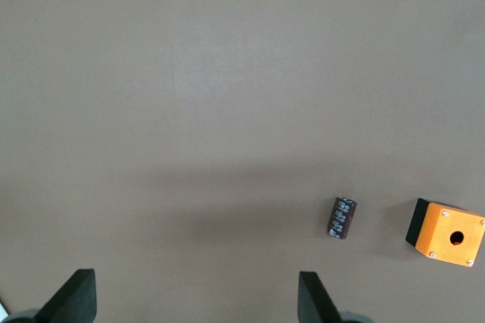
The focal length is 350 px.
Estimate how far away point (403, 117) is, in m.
0.546
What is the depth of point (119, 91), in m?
0.548
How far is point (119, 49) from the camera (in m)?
0.540
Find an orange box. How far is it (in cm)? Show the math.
Location: (447, 233)
Opposite edges: (438, 260), (454, 207)
Apparent span = sqrt((454 - 438)^2 + (260 - 207)^2) = 55 px
Physical span: about 8.3 cm
Distance from the camera = focal length * physical span / apparent span = 350 * 8.3 / 55 = 52.8 cm
